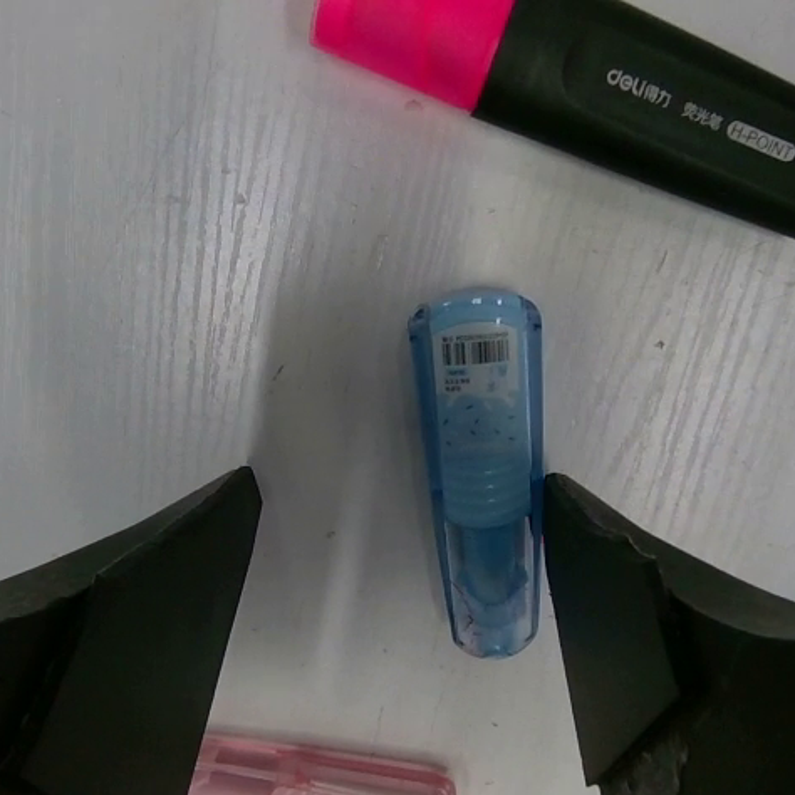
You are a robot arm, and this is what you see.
(1) How far across, left or right, is the pink-and-black highlighter at 626,84 from the jaws?
Solution: Right by 1.6 inches.
(2) Report fingertip-to-pink translucent marker at 322,775 range.
Solution: 3.2 inches.
(3) How far does the arm still need to advance before the fingertips are even with the pink-and-black highlighter at 626,84?
Solution: 1.4 inches.
(4) Estimate how far the short blue translucent marker at 478,470 sits to the left or right of the gripper tips.
Solution: Right by 0.7 inches.
